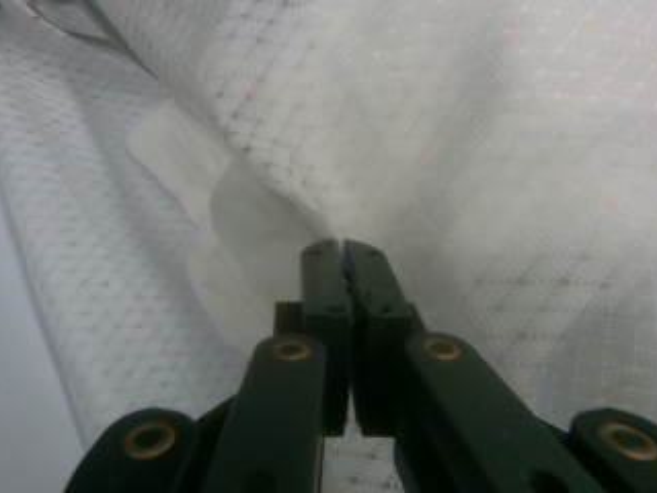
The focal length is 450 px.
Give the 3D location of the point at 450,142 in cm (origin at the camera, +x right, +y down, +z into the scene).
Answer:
(3.7, -3.2, 13.9)

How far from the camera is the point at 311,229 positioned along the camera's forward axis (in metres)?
0.146

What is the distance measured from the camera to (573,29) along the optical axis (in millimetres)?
137

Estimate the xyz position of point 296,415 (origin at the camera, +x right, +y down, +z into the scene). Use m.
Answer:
(-0.004, 0.021, 0.056)

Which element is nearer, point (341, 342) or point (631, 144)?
point (341, 342)

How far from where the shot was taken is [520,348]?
12.3cm

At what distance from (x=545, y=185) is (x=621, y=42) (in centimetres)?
5.1

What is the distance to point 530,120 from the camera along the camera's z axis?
0.131 m

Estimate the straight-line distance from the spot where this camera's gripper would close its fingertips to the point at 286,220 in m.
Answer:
0.049

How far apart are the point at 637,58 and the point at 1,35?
10.60 inches

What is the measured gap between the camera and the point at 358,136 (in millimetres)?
149

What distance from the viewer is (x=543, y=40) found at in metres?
0.136

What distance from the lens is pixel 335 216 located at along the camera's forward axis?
0.461 feet

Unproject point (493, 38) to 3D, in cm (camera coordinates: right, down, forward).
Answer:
(5.0, -6.3, 13.8)

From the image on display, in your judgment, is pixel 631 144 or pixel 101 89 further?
pixel 101 89

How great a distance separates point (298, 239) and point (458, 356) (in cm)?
8.9

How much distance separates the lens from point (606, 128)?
5.22 inches

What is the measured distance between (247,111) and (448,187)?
68 mm

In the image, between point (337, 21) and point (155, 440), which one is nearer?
point (155, 440)

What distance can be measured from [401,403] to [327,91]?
10.6 centimetres

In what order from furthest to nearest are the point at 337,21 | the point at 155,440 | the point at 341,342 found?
the point at 337,21 → the point at 341,342 → the point at 155,440

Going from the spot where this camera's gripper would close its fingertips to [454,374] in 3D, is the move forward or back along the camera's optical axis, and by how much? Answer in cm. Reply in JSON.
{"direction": "back", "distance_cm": 4.7}

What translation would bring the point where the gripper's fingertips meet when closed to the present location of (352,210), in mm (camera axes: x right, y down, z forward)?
(7, -18, 34)

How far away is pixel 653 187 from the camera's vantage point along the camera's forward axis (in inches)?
5.12

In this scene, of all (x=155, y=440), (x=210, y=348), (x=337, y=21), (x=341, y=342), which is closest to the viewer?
(x=155, y=440)

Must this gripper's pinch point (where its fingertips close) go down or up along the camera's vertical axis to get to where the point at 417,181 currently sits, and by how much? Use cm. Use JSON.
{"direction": "up", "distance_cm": 2.7}
